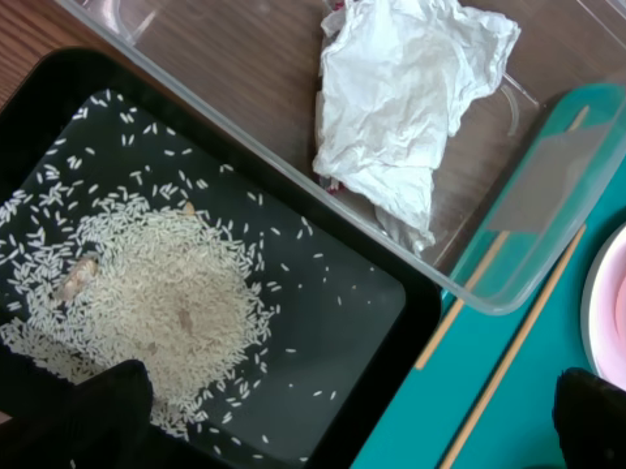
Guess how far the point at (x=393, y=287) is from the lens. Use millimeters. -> Approximately 294 millimeters.
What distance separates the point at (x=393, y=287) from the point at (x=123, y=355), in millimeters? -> Approximately 179 millimeters.
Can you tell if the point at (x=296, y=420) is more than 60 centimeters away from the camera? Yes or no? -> No.
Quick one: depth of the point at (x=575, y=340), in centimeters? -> Approximately 30.8 centimeters.
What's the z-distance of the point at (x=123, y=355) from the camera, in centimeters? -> Approximately 27.6 centimeters.
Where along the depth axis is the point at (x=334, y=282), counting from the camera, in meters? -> Approximately 0.290 meters.
